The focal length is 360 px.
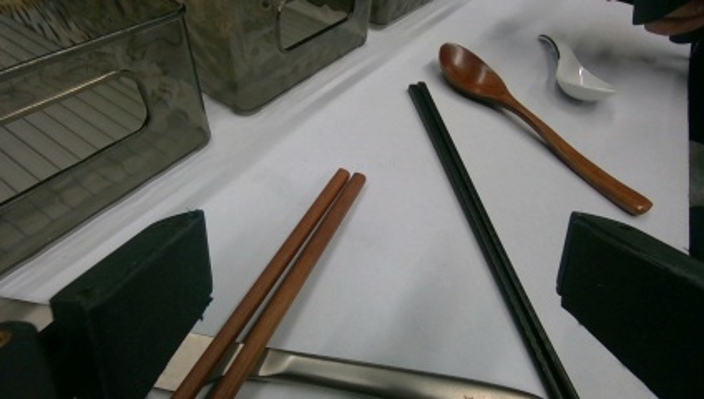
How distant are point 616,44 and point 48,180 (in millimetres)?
490

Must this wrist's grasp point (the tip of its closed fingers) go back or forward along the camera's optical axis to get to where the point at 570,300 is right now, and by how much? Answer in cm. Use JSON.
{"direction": "back", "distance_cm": 3.4}

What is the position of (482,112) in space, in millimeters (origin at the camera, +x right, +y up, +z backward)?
(97, 65, -268)

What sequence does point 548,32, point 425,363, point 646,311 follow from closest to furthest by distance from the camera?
point 646,311, point 425,363, point 548,32

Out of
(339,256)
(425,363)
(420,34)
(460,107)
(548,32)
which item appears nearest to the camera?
(425,363)

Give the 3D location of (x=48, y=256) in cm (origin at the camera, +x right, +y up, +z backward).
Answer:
(-13.6, -2.6, -16.0)

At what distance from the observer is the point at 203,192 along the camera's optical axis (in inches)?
7.57

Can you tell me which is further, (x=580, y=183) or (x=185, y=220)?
(x=580, y=183)

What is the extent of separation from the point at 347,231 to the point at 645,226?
0.577 feet

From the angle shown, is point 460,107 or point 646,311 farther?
point 460,107

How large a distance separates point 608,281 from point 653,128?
0.286 m

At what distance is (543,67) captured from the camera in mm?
326

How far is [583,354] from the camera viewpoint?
0.156 metres

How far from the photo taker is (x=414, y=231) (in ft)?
0.624

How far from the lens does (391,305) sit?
0.532 ft

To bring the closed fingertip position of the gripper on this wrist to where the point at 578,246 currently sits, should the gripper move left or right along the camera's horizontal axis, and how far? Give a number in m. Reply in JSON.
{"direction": "right", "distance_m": 0.039}

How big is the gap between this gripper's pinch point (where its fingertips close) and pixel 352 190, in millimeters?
84

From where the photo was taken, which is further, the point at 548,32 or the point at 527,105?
the point at 548,32

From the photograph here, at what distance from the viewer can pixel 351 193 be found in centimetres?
19.5

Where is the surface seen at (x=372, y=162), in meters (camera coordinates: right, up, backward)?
(0.013, 0.023, -0.221)

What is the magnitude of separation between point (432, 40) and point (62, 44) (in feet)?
0.980

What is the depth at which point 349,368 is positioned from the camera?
0.139 metres

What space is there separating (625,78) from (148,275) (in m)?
0.408

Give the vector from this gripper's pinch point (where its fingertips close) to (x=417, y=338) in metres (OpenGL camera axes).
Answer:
(0.018, -0.052, -0.040)

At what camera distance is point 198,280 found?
82mm

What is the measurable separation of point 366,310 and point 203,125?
0.136 metres

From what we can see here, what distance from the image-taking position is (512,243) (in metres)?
0.192
